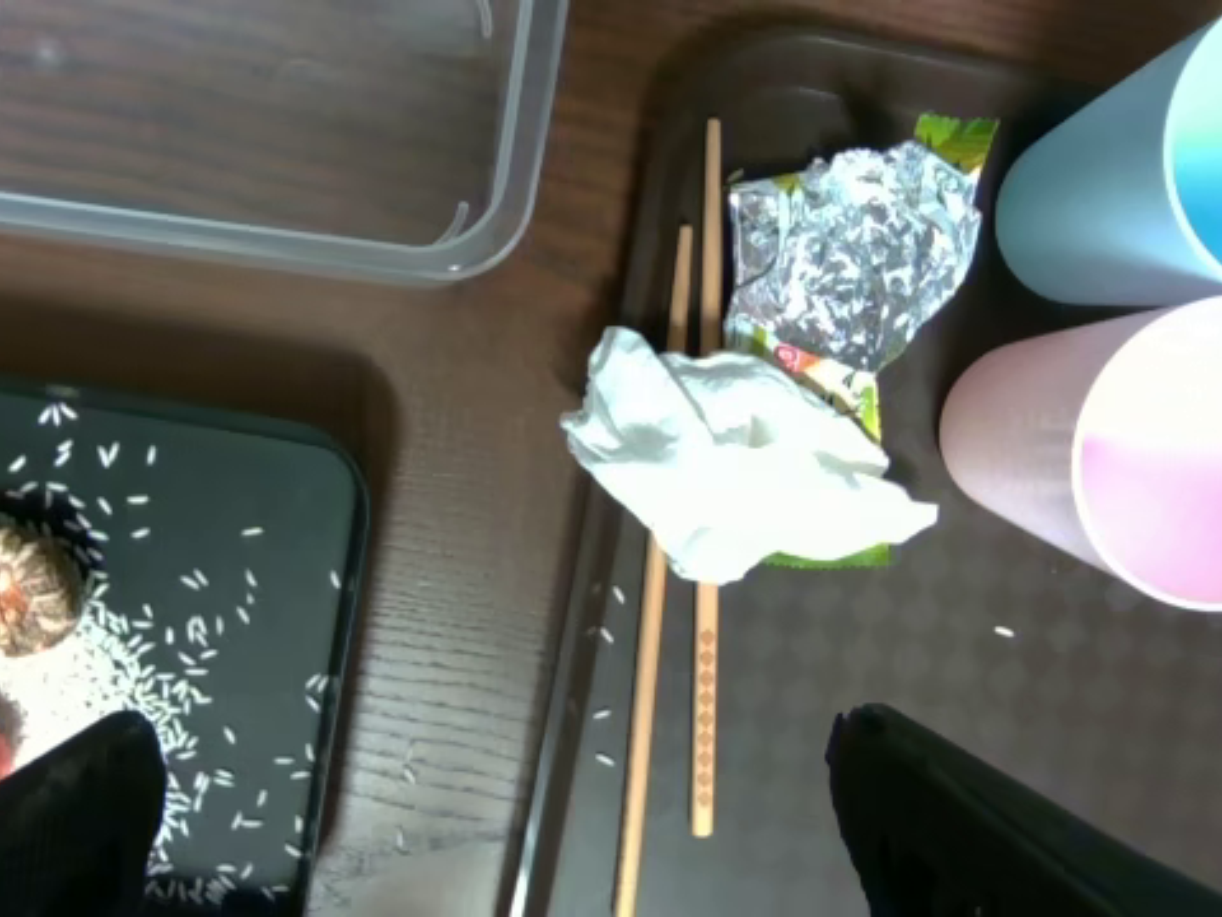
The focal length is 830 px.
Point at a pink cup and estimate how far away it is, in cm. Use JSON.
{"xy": [1123, 424], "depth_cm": 23.9}
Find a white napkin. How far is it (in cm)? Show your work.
Pixel: (744, 472)
Edge pixels: (608, 328), (824, 558)
Size in the image = sqrt((824 - 608)^2 + (558 - 328)^2) = 316 px
True size: about 9.8 cm
Distance from the camera = focal length * true size / size in the image = 830 * 9.8 / 316 = 25.7 cm
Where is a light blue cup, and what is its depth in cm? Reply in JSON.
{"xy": [1151, 199], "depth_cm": 19.7}
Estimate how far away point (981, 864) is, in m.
0.07
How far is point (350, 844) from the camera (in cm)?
28.8
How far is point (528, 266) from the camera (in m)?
0.28
